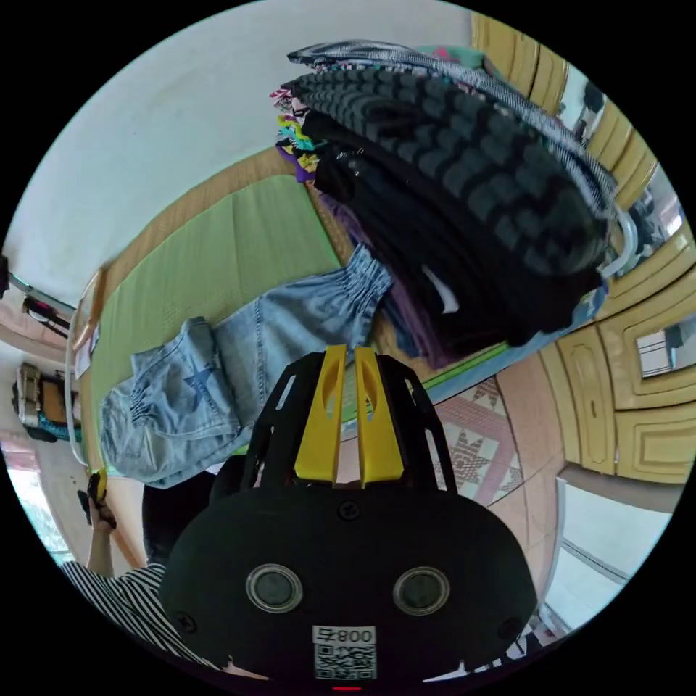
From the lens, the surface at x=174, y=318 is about eighteen inches away.
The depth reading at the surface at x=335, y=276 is seventeen inches.
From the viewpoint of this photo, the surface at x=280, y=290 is seventeen inches away.
